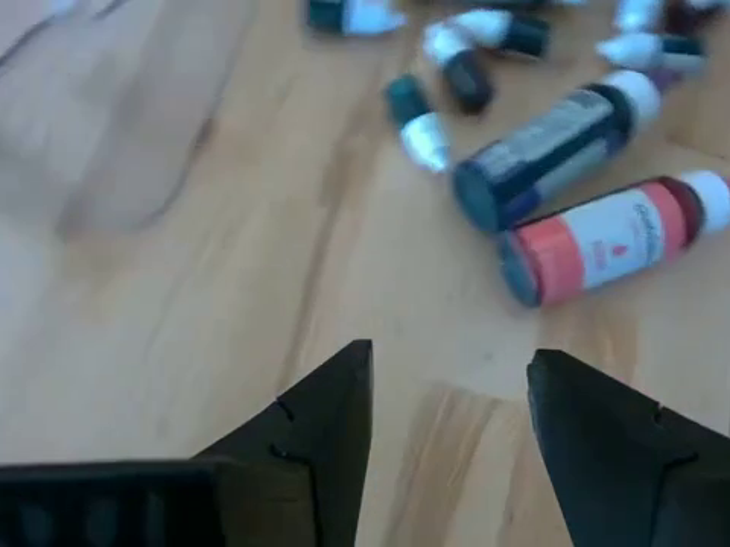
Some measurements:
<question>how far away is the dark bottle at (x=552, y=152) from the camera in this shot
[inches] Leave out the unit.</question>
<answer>7.6</answer>
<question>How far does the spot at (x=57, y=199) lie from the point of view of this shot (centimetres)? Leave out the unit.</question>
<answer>23.5</answer>
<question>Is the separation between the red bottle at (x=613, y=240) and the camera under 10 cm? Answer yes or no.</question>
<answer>no</answer>
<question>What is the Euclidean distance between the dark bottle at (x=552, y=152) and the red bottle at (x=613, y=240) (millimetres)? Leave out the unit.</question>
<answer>43</answer>
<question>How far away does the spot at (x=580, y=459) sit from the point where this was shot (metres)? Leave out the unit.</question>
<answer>0.079</answer>
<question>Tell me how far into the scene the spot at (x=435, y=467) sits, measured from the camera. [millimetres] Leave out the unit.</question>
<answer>195</answer>
